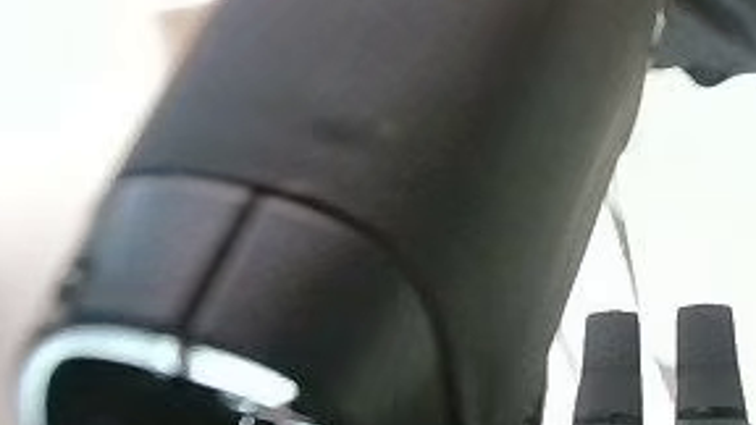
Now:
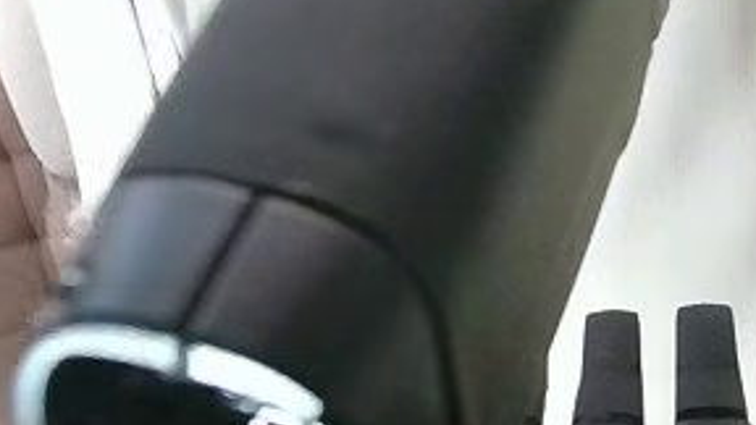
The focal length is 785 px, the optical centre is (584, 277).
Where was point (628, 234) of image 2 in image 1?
out of view
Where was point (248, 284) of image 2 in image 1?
on the gripper
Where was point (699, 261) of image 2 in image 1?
out of view
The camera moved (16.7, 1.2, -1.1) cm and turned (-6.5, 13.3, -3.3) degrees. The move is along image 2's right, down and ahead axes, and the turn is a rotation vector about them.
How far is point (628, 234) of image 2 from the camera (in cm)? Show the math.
Same point in image 1: out of view, so can't triangulate
Depth by eye ≈ 36.6 cm
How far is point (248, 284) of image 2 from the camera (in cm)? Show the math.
Same point in image 1: it moves with the camera, so can't triangulate
Depth by eye ≈ 4.9 cm
